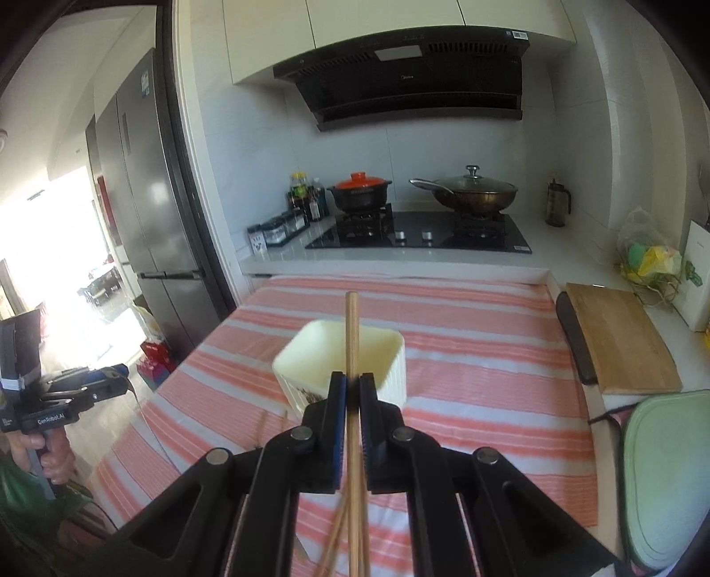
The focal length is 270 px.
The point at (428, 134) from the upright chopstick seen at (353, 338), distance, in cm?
116.8 cm
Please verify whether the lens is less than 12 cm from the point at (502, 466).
yes
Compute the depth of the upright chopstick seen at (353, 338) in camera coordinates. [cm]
14.2 cm
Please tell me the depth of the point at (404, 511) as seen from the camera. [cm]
26.5 cm
